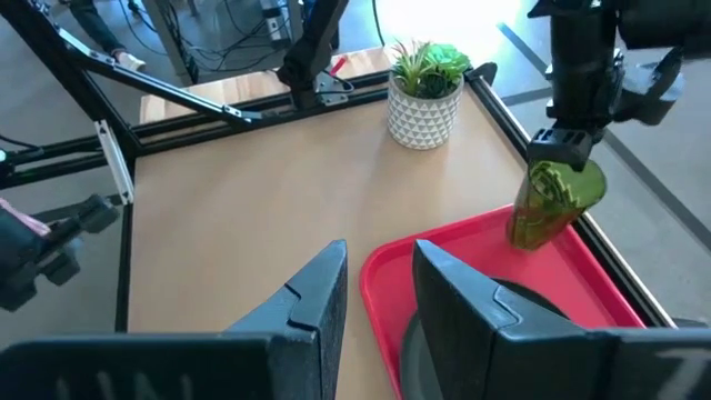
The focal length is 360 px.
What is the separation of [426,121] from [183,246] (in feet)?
1.56

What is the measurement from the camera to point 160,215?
655 millimetres

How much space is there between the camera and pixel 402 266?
574 millimetres

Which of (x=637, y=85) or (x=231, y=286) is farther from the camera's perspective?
(x=231, y=286)

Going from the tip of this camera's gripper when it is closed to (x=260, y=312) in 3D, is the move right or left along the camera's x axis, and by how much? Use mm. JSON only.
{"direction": "left", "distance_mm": 27}

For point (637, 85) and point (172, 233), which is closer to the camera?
point (637, 85)

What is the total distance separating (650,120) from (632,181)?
1.70m

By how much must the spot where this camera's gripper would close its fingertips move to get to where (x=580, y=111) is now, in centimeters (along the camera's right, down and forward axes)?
(23.8, -11.4, 28.2)

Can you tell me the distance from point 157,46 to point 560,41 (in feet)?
8.03

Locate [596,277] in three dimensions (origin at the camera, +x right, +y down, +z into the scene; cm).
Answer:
(37.1, 11.8, 54.7)

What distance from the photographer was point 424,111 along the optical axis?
0.64 metres

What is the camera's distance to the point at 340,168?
0.70 m

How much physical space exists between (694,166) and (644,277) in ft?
2.55

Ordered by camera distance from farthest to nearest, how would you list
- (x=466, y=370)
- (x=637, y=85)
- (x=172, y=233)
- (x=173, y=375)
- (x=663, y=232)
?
(x=663, y=232), (x=172, y=233), (x=637, y=85), (x=466, y=370), (x=173, y=375)

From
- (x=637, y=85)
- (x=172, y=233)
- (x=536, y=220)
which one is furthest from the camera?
(x=172, y=233)

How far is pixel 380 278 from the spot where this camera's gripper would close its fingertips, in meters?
0.47

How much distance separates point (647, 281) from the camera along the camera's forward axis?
56.01 inches

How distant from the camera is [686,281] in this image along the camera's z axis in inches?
56.18

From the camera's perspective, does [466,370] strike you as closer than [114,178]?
Yes

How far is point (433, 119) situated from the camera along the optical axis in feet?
2.15

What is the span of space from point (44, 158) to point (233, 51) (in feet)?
5.31

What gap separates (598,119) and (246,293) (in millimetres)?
523

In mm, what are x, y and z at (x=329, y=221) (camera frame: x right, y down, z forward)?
(-39, 39, 631)

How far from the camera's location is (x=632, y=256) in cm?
148.7

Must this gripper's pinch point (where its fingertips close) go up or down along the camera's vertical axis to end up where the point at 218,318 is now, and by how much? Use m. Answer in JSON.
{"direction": "down", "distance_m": 0.161}

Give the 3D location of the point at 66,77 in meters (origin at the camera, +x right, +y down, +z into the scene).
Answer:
(-0.449, -0.192, 0.564)

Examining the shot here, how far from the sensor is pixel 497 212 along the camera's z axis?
0.59 metres
